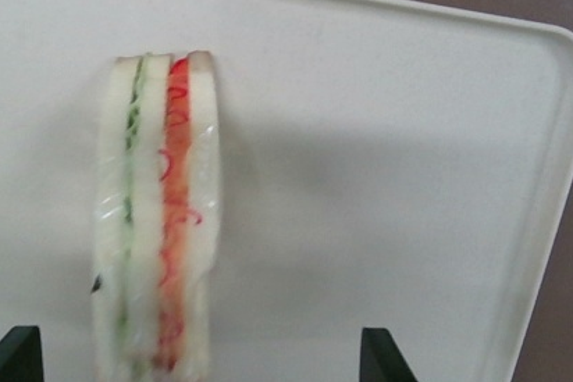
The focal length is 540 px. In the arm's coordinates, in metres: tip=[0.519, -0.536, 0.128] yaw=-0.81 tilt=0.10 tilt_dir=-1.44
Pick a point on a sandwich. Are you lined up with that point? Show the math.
Sandwich: at (157, 225)
Spot straight below the gripper: (204, 293)
Error right in the picture ≈ -0.016 m
Error up in the picture ≈ 0.024 m
Picture right, in the arm's axes = (cos(yaw), sin(yaw)) = (cos(-0.81), sin(-0.81)) = (0.689, -0.724)
Picture up, in the arm's axes = (-sin(yaw), cos(yaw)) = (0.724, 0.689)
Move = error right × picture right + error up × picture up = -0.016 × (0.689, -0.724) + 0.024 × (0.724, 0.689) = (0.006, 0.028) m
Goal = tip + move = (0.519, -0.536) + (0.006, 0.028) = (0.525, -0.508) m
Length of the move = √(0.006² + 0.028²) = 0.029 m
Lined up (within 0.02 m)? 0.029 ≥ 0.02, so no
